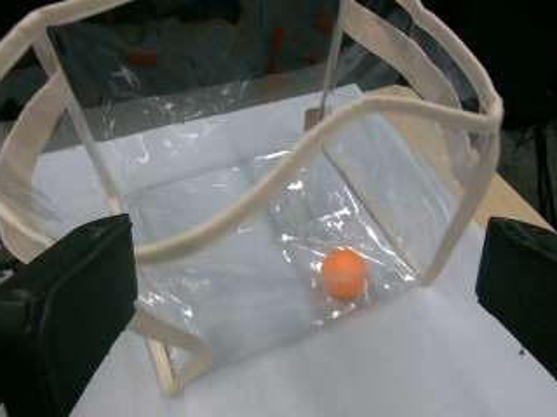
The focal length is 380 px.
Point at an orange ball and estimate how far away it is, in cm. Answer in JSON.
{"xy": [343, 266], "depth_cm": 31.9}
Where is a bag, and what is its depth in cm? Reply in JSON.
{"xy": [275, 125], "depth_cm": 46.1}
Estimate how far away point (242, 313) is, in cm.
32.3
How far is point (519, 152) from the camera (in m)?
1.369
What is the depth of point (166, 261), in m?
0.131
